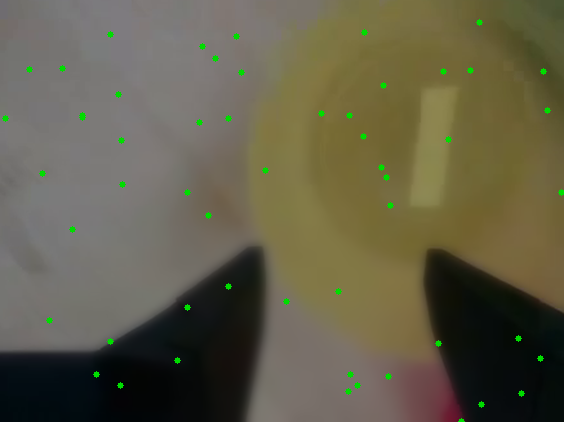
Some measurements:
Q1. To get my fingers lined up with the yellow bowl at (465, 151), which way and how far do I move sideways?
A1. right by 5.2 cm

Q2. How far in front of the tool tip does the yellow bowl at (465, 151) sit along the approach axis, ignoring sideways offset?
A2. approximately 5.9 cm

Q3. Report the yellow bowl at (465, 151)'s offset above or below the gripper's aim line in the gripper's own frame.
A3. up by 1.4 cm

